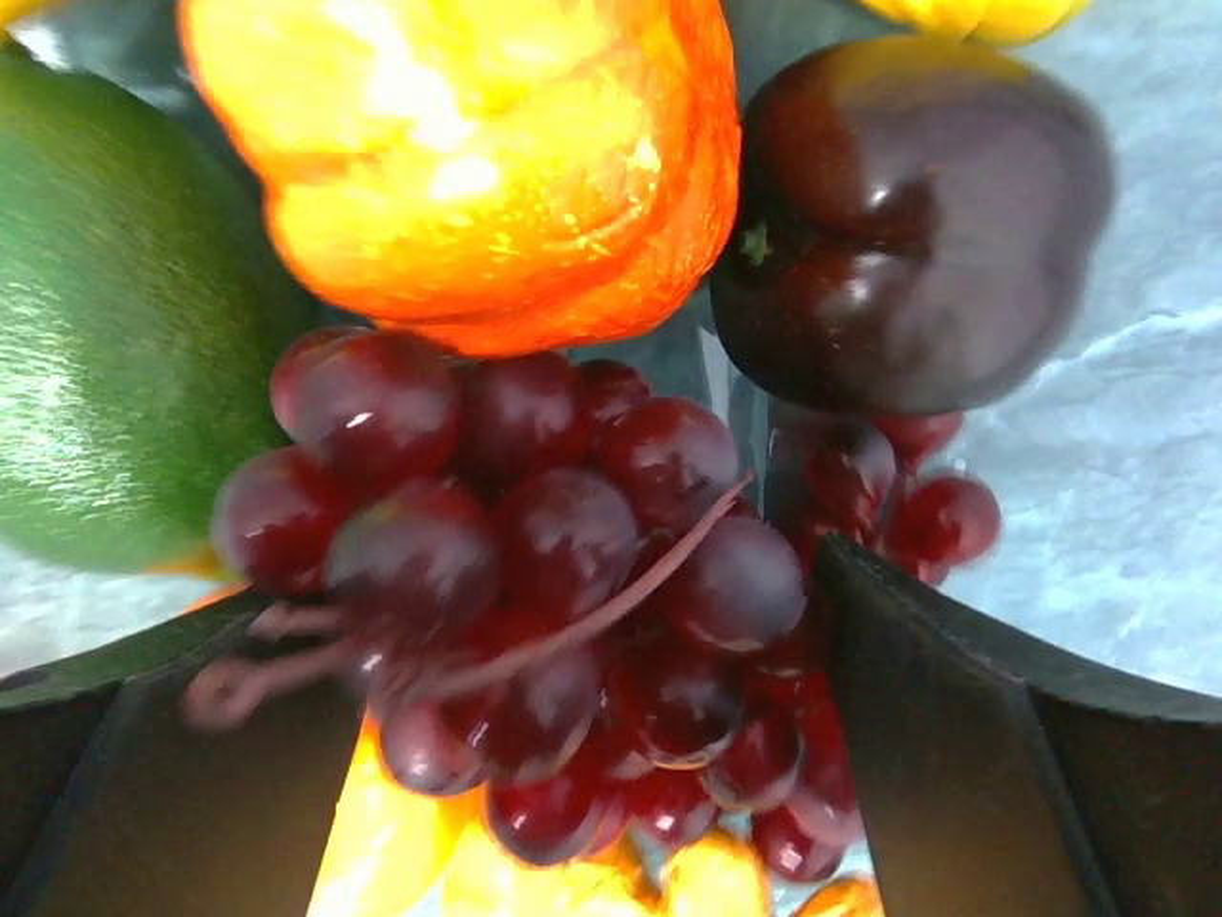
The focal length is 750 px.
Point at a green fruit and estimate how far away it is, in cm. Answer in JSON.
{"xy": [149, 304], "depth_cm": 10.7}
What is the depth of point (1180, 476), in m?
0.190
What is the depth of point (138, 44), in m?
0.144
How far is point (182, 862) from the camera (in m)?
0.078
